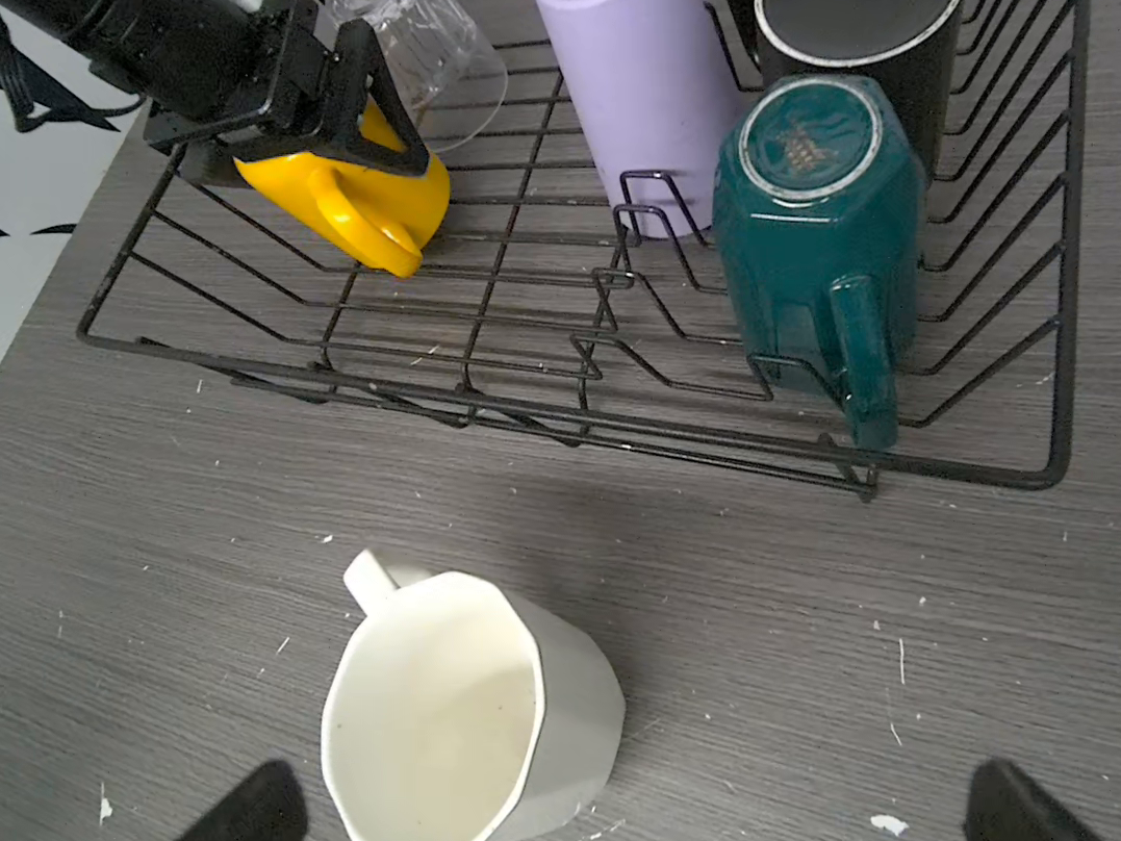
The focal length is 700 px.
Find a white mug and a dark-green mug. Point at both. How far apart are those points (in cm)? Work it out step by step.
White mug: pixel (470, 711), depth ≈ 30.0 cm
Dark-green mug: pixel (818, 164), depth ≈ 22.6 cm
Offset in the image plane ≈ 23.5 cm
Depth offset = 30.0 - 22.6 = 7.4 cm
Total distance = sqrt(offset in the image plane^2 + depth offset^2) = sqrt(23.5^2 + 7.4^2) = 24.6 cm
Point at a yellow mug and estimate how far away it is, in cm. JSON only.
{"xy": [374, 212], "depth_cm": 38.6}
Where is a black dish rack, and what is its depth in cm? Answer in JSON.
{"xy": [561, 329], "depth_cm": 40.4}
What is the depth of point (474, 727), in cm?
29.9
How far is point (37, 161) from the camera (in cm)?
63.4
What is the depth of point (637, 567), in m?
0.341
